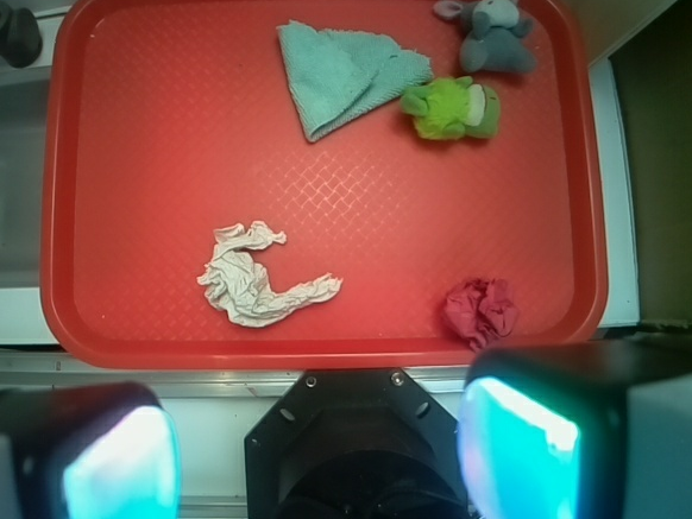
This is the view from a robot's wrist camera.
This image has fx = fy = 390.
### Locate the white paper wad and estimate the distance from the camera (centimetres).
253,279, 27.6 cm

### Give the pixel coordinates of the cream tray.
can't see any cream tray

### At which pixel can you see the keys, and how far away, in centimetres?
not in view

